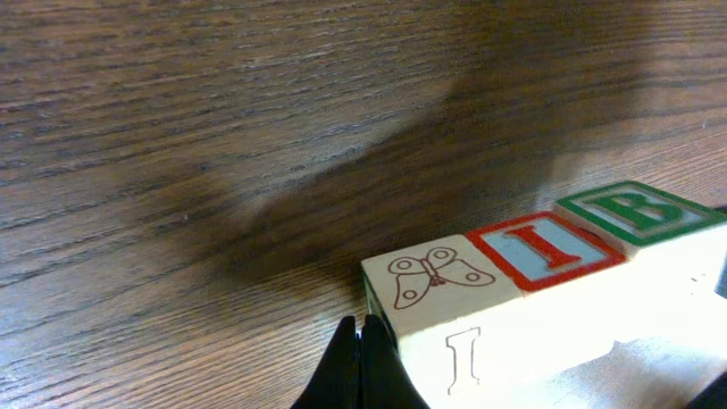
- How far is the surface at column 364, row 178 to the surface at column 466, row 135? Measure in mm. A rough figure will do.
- Somewhere around 34 mm.
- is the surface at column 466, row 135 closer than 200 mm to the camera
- yes
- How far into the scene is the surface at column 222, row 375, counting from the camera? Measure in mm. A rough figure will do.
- About 96 mm.
